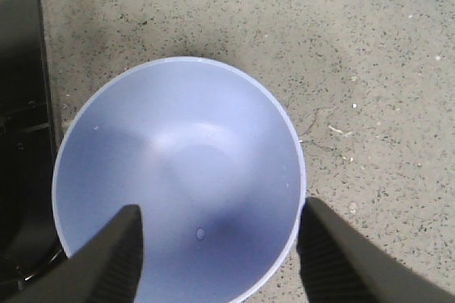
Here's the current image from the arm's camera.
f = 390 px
[request] Which direction, left or right, would a camera pan that heads away from the burner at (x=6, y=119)?
[reply] right
[request] Scanning the image from left to right, would you reach the burner before or after the gripper?
[reply] before
